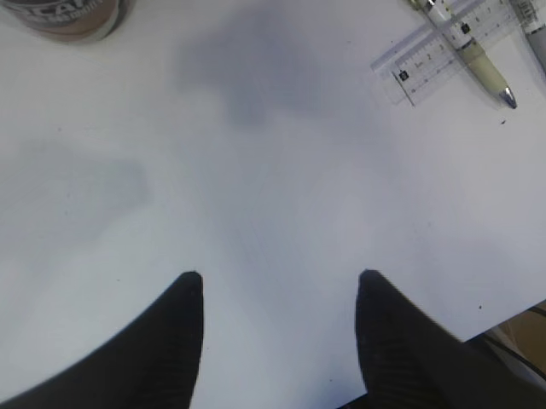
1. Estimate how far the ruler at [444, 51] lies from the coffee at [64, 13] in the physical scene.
Approximately 21.6 cm
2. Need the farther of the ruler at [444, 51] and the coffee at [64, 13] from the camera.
The ruler
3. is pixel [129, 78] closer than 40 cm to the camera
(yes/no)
Yes
